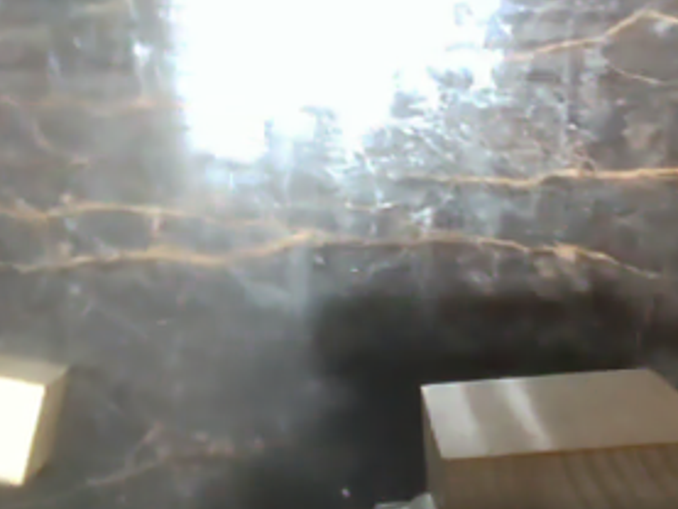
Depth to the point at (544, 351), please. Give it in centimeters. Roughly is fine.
35 centimeters
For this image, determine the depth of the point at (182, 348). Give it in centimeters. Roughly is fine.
35 centimeters
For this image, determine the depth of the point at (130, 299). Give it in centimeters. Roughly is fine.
35 centimeters
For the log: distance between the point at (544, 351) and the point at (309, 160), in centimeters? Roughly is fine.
10 centimeters
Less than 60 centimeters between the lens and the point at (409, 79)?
Yes
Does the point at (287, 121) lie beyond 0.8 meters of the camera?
No
